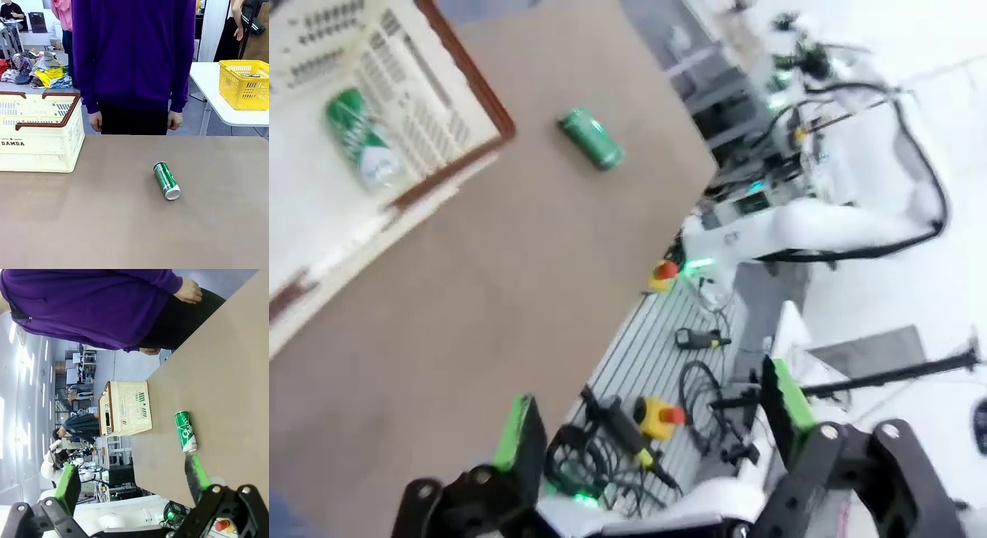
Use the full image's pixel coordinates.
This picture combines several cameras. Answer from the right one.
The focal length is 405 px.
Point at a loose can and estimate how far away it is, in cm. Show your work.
Location: (591, 138)
Endpoints: (580, 149), (604, 128)
Span in the image = sqrt((604 - 580)**2 + (149 - 128)**2) = 32 px
True span ~ 5.7 cm
Distance = focal length * true span / span in the image = 405 * 5.7 / 32 = 72.1 cm
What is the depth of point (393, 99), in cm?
38.2
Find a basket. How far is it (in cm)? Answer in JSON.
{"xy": [454, 84], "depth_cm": 33.0}
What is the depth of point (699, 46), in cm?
387.7
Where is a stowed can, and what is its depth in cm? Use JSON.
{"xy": [361, 135], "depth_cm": 37.4}
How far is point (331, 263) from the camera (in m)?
0.21
